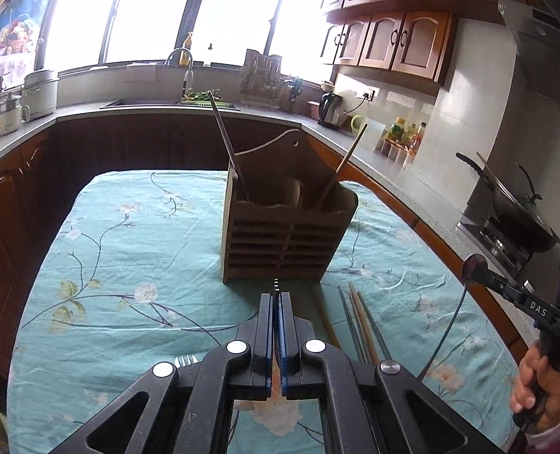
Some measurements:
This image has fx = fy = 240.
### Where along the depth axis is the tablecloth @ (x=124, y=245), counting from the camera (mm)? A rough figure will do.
The tablecloth @ (x=124, y=245) sits about 310 millimeters away.

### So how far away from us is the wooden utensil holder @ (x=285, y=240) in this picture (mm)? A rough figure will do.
290 millimeters, roughly.

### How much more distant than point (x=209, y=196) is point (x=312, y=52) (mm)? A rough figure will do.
About 1165 millimeters.

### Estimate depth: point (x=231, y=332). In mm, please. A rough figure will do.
Maybe 250 millimeters.

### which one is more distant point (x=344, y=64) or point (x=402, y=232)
That would be point (x=344, y=64).

